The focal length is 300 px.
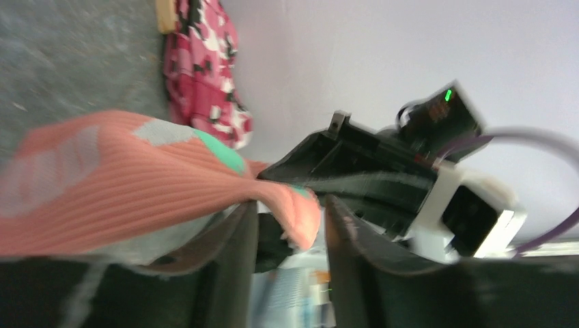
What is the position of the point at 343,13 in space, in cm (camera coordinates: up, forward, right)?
(33.1, 64.1, 10.8)

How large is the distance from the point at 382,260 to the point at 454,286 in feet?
0.119

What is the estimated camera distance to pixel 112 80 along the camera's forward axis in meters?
0.336

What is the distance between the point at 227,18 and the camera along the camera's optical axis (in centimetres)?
61.4

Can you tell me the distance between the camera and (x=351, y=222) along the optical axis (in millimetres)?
105

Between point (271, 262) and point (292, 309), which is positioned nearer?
point (271, 262)

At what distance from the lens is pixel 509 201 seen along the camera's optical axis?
0.195 meters

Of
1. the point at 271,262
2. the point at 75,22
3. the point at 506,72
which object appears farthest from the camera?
the point at 506,72

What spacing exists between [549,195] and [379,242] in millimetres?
870

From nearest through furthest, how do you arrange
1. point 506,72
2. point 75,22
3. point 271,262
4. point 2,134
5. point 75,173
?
point 75,173 → point 2,134 → point 75,22 → point 271,262 → point 506,72

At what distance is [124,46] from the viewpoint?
0.363m

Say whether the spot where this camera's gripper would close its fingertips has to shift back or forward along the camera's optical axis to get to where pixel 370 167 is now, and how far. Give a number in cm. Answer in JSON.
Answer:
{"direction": "forward", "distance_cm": 7.9}

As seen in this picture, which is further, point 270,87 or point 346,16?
point 270,87

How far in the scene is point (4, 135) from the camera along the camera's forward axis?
0.222 meters

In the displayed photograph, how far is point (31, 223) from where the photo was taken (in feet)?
0.430

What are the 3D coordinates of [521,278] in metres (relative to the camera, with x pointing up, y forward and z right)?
(-0.012, 0.032, 0.025)

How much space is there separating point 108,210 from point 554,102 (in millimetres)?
852

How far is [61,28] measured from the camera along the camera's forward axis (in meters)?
0.278

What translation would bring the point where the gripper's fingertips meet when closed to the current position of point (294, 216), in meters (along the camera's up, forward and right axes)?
(-0.011, 0.021, 0.002)

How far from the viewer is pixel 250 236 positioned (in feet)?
0.410

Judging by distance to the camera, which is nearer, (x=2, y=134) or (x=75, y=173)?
(x=75, y=173)

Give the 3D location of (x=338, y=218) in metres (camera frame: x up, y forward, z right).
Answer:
(-0.020, 0.110, 0.016)

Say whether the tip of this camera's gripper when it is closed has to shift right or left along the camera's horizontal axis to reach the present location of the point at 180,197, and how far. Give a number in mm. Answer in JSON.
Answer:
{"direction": "left", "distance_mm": 55}

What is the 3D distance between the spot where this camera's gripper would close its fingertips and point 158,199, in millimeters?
65

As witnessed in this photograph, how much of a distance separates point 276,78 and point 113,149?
1.935 ft

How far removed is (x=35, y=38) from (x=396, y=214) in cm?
33.6

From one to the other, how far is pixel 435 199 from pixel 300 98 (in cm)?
53.0
